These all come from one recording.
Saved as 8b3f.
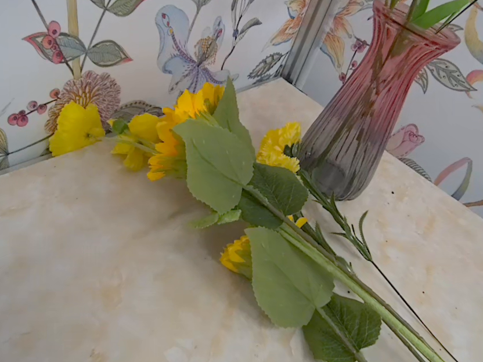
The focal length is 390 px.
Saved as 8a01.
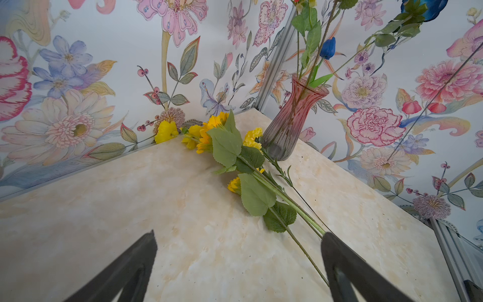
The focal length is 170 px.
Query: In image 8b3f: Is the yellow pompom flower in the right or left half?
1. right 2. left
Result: 2. left
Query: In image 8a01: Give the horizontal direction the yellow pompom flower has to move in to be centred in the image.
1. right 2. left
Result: 1. right
